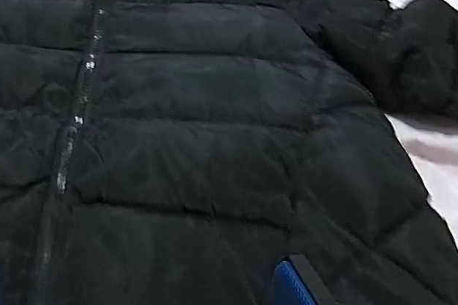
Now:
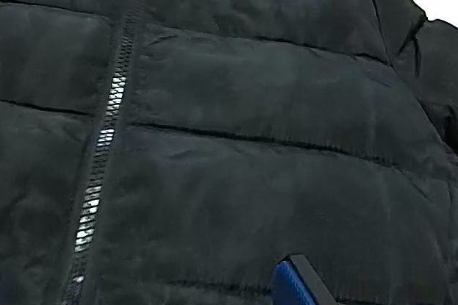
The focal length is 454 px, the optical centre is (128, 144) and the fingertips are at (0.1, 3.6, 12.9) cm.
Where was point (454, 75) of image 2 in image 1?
[329, 6]
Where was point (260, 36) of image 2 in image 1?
[188, 0]
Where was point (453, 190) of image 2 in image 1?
[321, 71]
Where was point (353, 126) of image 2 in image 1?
[249, 43]
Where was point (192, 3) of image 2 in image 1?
out of view
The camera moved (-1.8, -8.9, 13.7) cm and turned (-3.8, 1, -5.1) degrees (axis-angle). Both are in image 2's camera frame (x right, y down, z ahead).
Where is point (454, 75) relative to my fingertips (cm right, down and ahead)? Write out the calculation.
In image 1: (329, 6)
Lens distortion: too large to triangulate
Estimated depth ≈ 23.5 cm
Right of the camera ≈ 21.0 cm
Down from the camera ≈ -4.5 cm
Offset = (right, down, depth) - fingertips = (21.0, -4.5, 23.5) - (0.1, 3.6, 12.9) = (20.9, -8.1, 10.6) cm
Between the fingers? no
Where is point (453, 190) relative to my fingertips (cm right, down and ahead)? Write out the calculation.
In image 1: (321, 71)
Lens distortion: too large to triangulate
Estimated depth ≈ 19.3 cm
Right of the camera ≈ 17.0 cm
Down from the camera ≈ 2.4 cm
Offset = (right, down, depth) - fingertips = (17.0, 2.4, 19.3) - (0.1, 3.6, 12.9) = (16.9, -1.2, 6.4) cm
Between the fingers? no
